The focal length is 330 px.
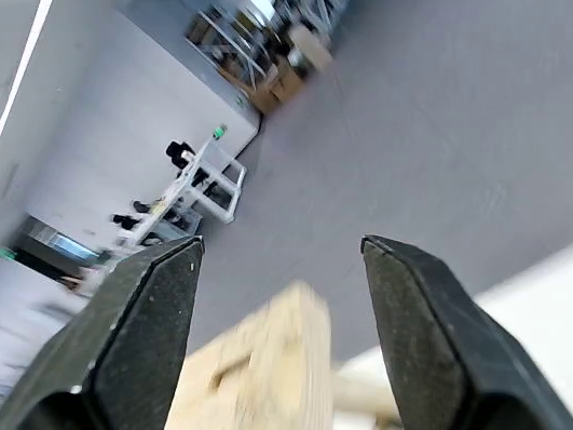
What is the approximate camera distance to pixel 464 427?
0.053 metres

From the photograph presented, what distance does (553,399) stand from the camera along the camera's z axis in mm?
49

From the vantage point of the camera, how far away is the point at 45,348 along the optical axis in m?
0.055

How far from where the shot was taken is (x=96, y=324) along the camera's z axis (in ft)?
0.189

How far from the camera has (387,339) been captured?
8.4cm

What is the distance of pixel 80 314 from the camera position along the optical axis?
0.060 m

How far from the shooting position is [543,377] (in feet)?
0.170
